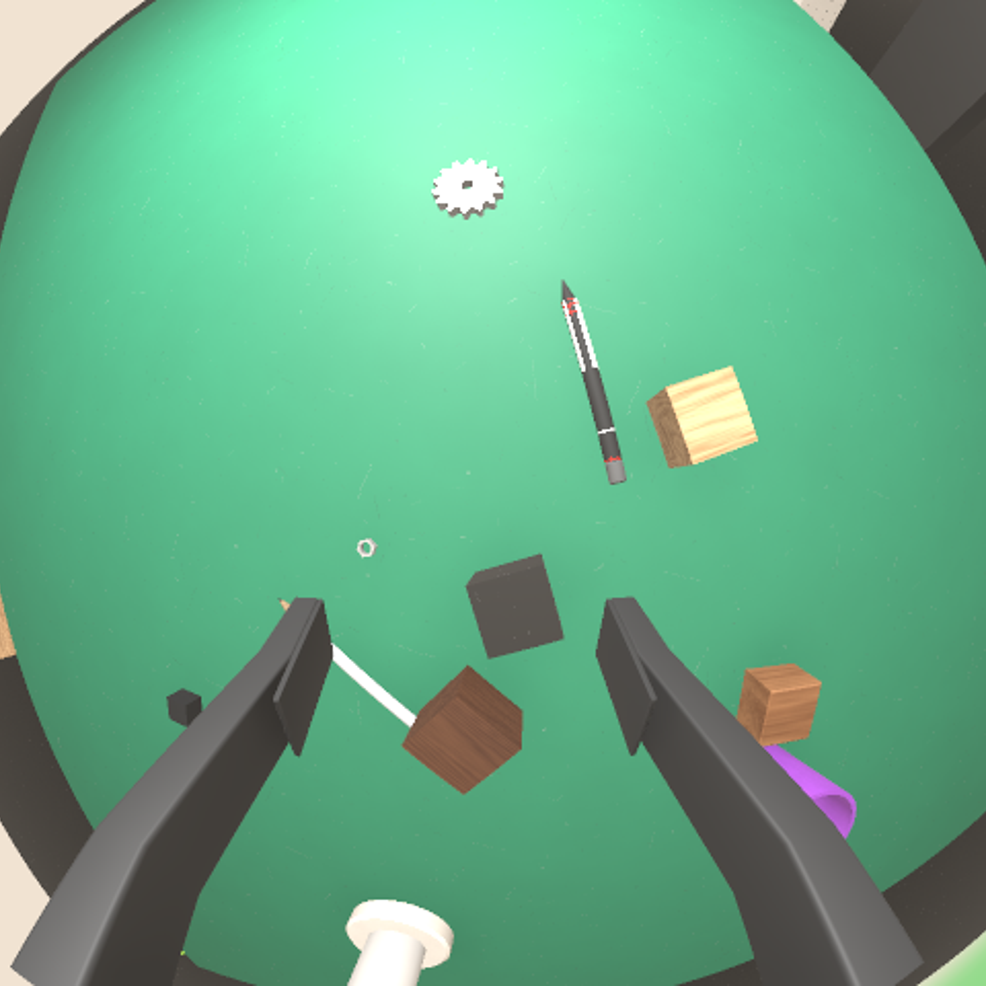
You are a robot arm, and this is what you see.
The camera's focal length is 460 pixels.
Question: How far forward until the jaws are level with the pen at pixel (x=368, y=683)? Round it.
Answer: 0.09m.

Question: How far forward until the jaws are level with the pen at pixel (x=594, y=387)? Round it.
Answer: 0.13m.

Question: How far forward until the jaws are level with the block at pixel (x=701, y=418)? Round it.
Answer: 0.09m.

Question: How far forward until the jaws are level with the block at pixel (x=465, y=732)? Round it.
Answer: 0.04m.

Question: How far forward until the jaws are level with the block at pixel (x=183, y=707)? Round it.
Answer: 0.08m.

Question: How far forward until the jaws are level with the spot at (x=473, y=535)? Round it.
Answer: 0.12m.

